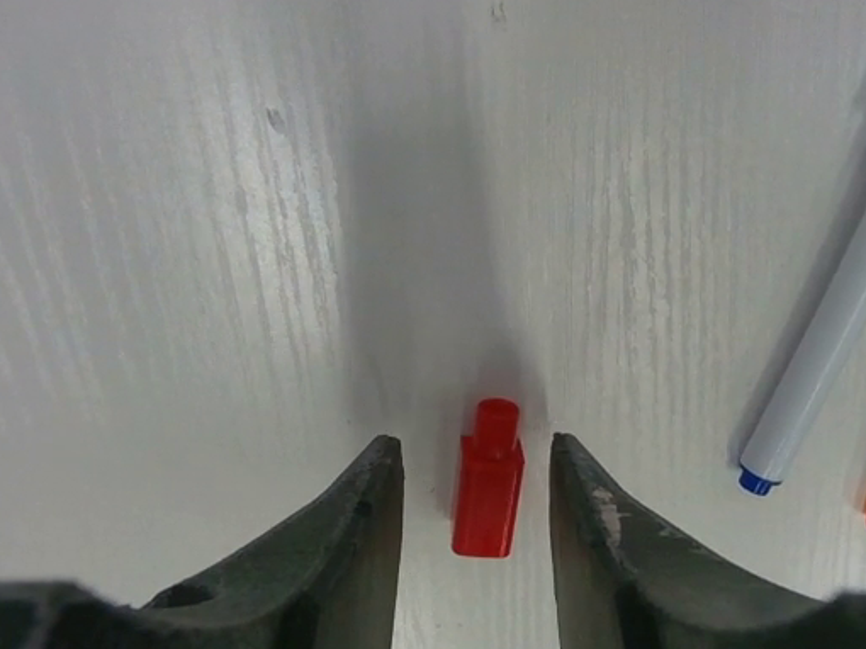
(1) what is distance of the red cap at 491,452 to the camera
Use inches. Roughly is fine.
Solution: approximately 6 inches
